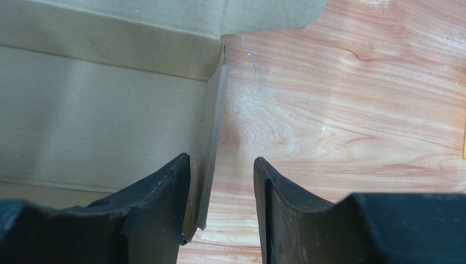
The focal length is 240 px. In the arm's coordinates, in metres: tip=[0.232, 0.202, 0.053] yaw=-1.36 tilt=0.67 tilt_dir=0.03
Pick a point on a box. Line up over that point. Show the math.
Box: at (114, 68)
Going straight down, the gripper lands at: (216, 142)
Offset right in the image ≈ -0.071 m
Offset up in the image ≈ 0.058 m
Image right, in the arm's axes = (cos(yaw), sin(yaw)) = (cos(-1.36), sin(-1.36)) = (0.209, -0.978)
Image up, in the arm's axes = (-sin(yaw), cos(yaw)) = (0.978, 0.209)
Move = offset right × image right + offset up × image up = -0.071 × (0.209, -0.978) + 0.058 × (0.978, 0.209) = (0.042, 0.082) m
New position = tip + move = (0.232, 0.202) + (0.042, 0.082) = (0.274, 0.284) m
Length of the move = √(0.042² + 0.082²) = 0.092 m
Lined up before moving (within 0.02 m)? 0.092 ≥ 0.02, so no
